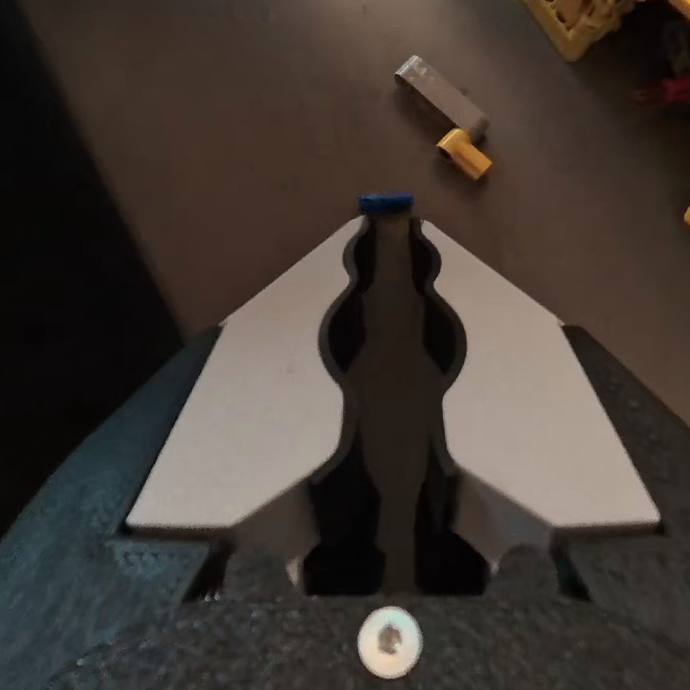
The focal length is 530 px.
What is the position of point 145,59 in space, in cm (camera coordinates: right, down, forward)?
(-6.0, -8.9, 15.8)

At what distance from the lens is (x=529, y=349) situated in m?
0.087

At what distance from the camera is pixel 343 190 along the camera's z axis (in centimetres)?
15.2

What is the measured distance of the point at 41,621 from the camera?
0.063 m

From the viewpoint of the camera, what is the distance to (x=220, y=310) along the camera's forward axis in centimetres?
15.5

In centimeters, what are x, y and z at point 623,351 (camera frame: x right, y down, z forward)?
(8.1, 0.1, 14.5)

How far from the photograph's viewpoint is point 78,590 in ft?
0.213

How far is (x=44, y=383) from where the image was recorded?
0.137 meters

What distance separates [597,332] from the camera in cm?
14.6

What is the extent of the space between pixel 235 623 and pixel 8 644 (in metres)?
0.024

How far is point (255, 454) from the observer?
0.076m

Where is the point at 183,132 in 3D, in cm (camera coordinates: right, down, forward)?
(-4.7, -6.5, 15.7)

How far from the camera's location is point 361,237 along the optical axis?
12.1 centimetres
